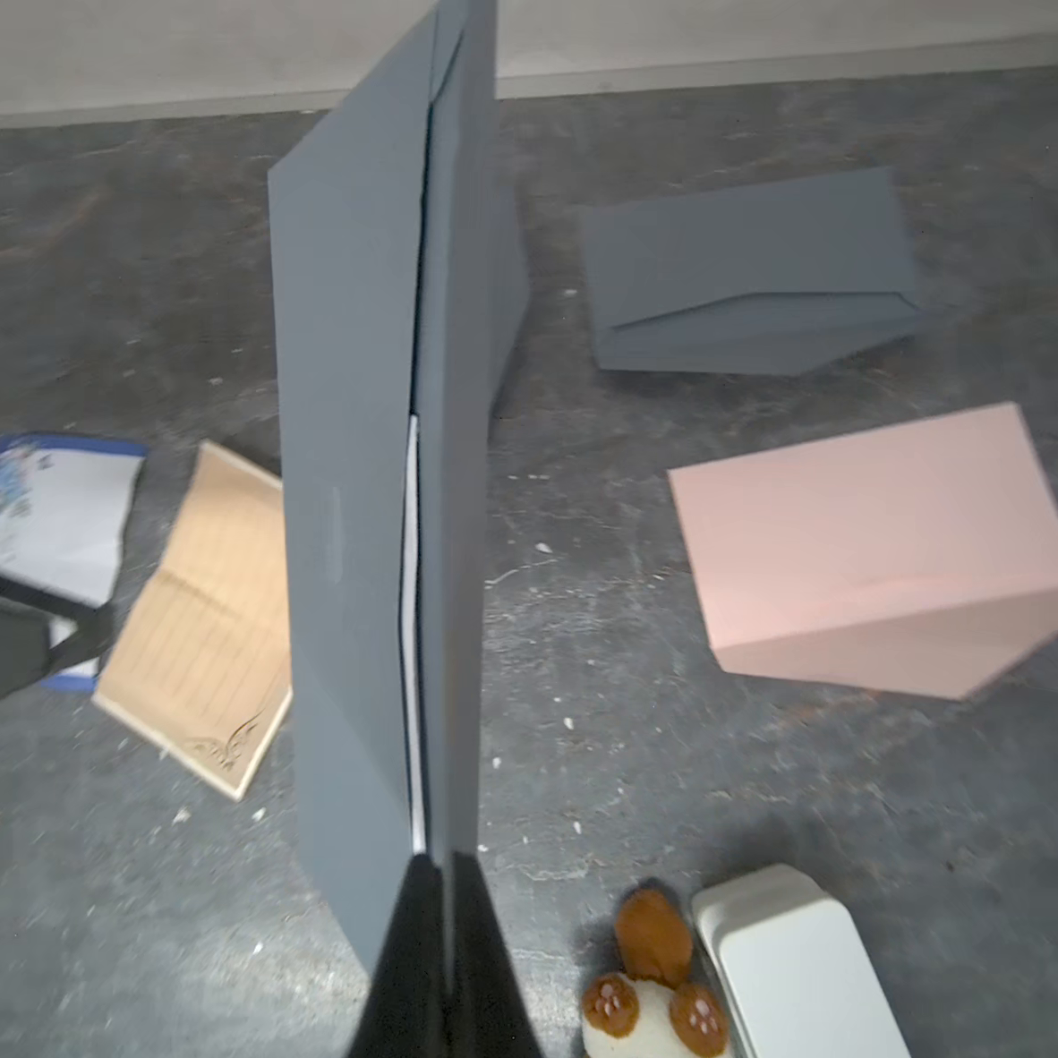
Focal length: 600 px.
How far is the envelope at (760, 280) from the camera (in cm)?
40.6
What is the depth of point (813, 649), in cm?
36.6
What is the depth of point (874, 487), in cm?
38.4
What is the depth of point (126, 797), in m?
0.39
